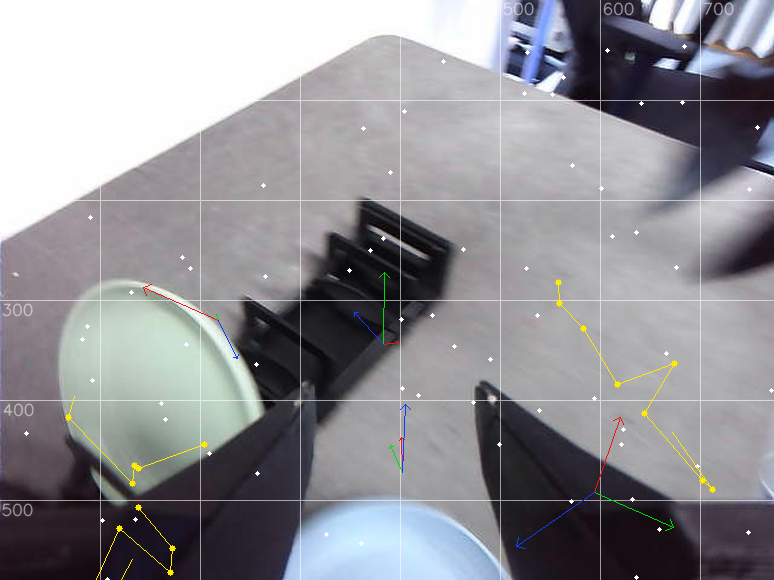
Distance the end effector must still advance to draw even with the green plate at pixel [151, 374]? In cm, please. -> I'd say 24.1 centimetres.
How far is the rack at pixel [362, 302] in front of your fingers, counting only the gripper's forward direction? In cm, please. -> 40.3 centimetres more.
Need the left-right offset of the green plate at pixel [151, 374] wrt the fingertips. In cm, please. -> 17.8 centimetres left or so.
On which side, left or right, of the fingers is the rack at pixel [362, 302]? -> For the rack at pixel [362, 302], it's left.
